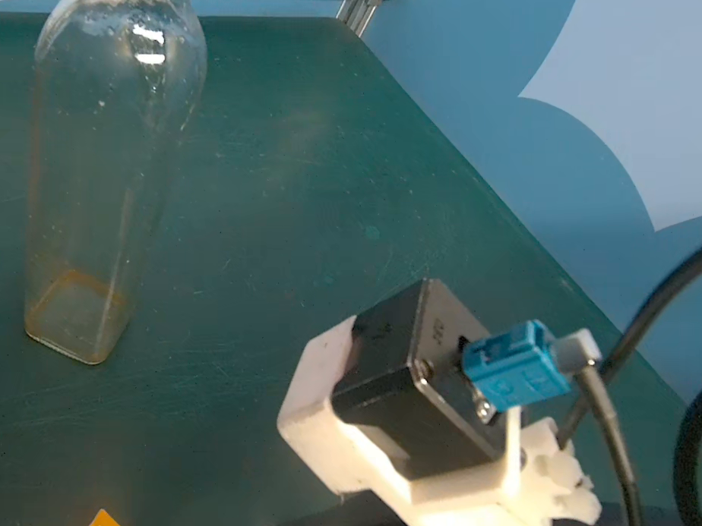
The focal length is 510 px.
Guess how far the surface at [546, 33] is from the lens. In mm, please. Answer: 607 millimetres.
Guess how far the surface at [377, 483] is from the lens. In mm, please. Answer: 129 millimetres.
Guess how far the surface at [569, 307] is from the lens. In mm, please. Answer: 581 millimetres.
